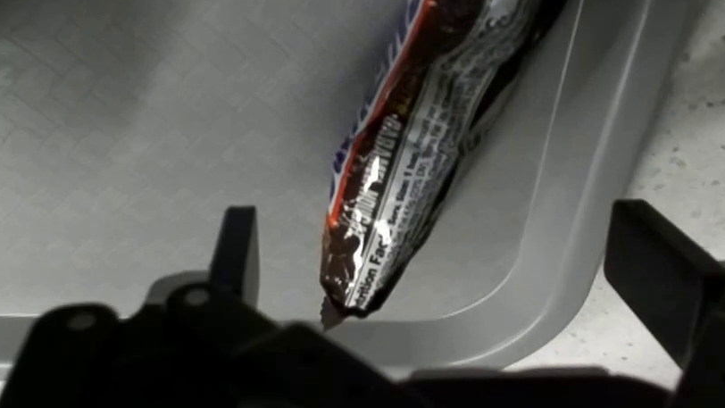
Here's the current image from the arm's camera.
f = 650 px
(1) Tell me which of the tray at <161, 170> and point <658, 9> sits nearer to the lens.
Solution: point <658, 9>
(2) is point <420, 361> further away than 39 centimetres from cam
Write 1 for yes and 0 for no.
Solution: 0
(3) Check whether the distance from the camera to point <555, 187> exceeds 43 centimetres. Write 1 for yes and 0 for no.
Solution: 0
